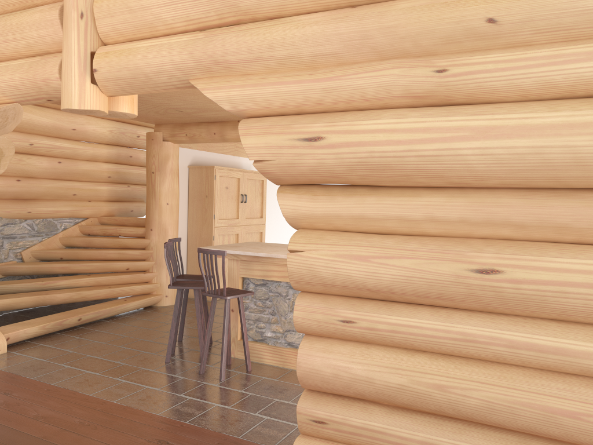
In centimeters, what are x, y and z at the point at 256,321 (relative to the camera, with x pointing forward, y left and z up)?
(590, 46, -114)

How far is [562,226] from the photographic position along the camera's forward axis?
116 inches

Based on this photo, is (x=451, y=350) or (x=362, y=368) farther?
(x=362, y=368)

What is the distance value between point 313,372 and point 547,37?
2561 mm

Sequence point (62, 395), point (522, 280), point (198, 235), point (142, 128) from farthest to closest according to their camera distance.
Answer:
point (142, 128) → point (198, 235) → point (62, 395) → point (522, 280)

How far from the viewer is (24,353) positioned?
5.87 m

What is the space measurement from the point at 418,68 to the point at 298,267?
1538mm

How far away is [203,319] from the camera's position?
598cm

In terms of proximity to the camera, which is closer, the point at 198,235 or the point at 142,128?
the point at 198,235

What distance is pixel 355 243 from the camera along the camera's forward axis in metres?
3.45

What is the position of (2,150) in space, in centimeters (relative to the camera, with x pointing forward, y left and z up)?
(582, 333, 82)

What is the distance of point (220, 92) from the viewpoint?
3944 millimetres

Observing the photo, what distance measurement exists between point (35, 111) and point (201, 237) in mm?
3318

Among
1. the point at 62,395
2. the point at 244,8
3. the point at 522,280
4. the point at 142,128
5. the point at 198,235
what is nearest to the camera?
the point at 522,280

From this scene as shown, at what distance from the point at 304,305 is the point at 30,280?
17.9 ft

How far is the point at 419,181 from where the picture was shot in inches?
131

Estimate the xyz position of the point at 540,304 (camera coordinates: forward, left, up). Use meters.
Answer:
(2.93, -1.39, -0.47)

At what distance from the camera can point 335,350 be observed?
11.6 feet

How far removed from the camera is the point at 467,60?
3131 millimetres

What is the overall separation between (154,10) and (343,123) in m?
2.00

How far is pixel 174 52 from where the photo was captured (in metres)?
4.10

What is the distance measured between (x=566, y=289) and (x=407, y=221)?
1.00m

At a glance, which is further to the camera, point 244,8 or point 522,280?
point 244,8
